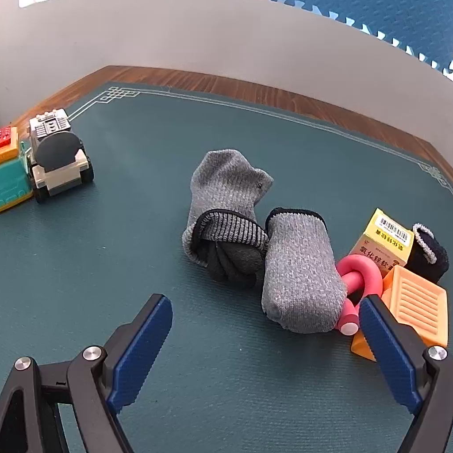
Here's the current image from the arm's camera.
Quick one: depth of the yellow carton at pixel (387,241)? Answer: 205 mm.
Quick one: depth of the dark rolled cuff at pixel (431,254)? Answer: 214 mm.
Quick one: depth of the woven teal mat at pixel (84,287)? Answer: 164 mm.
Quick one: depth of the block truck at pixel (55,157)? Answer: 183 mm.
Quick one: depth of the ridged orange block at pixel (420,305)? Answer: 164 mm.
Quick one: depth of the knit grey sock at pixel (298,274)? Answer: 160 mm.
